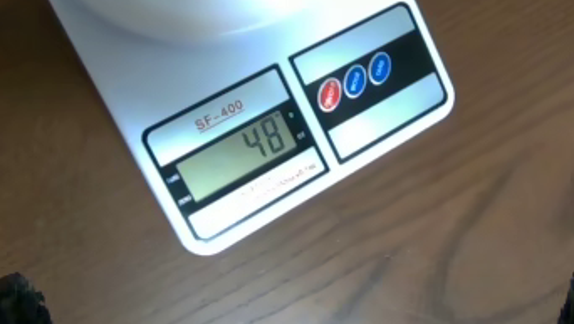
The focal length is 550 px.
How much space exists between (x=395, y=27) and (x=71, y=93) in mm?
153

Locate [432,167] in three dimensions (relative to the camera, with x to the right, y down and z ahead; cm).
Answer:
(7.6, 0.2, 28.3)

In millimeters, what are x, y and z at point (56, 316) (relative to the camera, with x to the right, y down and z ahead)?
(-98, 65, 239)

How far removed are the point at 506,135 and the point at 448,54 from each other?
0.05m

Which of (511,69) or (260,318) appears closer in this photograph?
(260,318)

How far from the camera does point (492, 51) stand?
294 mm

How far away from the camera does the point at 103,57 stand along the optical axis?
0.23 meters

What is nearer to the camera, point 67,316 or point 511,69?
point 67,316

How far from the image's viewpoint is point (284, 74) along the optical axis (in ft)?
0.80

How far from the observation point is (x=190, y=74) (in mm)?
234

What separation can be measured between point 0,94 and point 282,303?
15.6 centimetres

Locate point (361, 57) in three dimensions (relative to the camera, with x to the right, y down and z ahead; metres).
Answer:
(0.036, -0.049, 0.255)

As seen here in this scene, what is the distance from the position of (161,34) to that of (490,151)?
18.1 centimetres

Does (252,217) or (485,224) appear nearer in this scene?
(252,217)

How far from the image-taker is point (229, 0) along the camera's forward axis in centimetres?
22.2

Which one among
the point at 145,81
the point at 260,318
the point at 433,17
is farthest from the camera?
the point at 433,17

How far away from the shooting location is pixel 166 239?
250mm

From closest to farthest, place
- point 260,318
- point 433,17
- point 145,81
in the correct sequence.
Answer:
1. point 145,81
2. point 260,318
3. point 433,17

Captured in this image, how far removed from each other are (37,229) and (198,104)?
0.09m

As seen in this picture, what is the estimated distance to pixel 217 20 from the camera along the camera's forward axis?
8.81 inches

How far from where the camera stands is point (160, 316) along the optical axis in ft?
0.81

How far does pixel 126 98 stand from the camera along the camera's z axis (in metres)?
0.23

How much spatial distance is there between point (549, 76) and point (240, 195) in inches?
7.53
